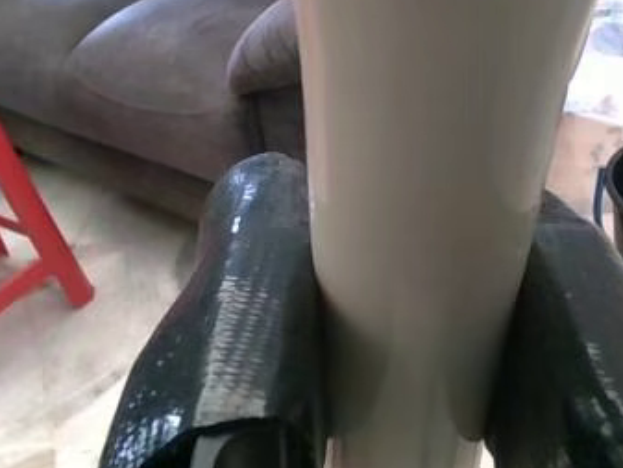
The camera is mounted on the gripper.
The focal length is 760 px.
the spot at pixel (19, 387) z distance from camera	116 cm
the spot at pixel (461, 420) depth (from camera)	8 cm
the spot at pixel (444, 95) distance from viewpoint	6 cm
